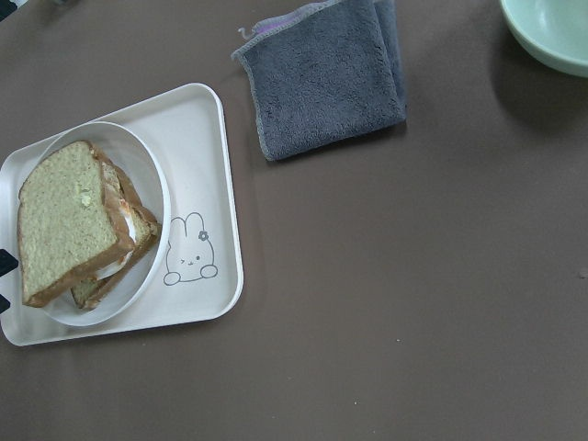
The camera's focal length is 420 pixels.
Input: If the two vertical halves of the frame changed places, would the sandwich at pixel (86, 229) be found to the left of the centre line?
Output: no
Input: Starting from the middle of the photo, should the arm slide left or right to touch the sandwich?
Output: left
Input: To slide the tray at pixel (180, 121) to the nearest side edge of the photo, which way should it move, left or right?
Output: left
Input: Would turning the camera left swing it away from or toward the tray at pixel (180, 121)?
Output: toward
